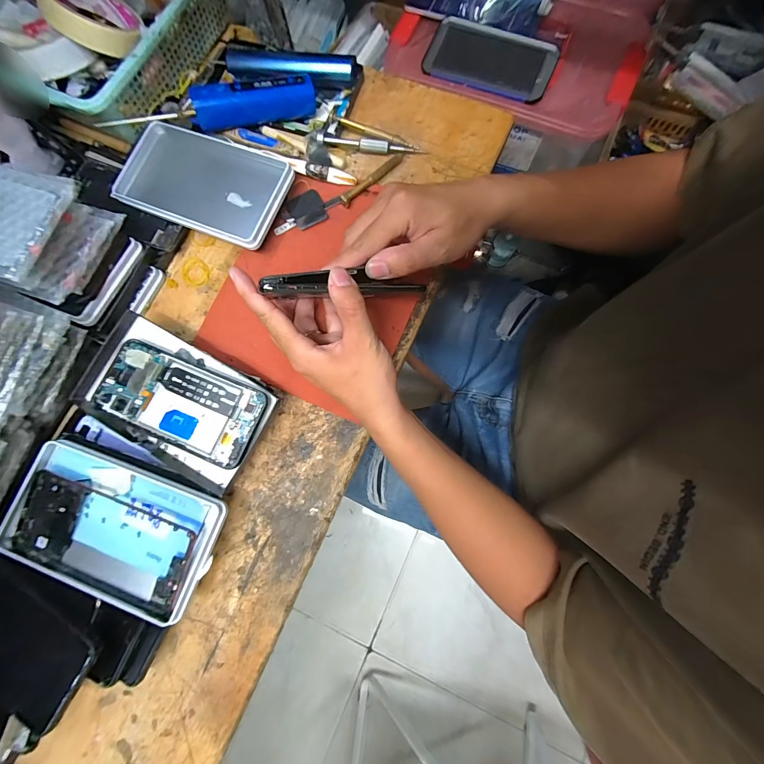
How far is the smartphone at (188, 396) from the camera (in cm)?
31.7
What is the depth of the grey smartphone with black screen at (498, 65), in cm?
45.2
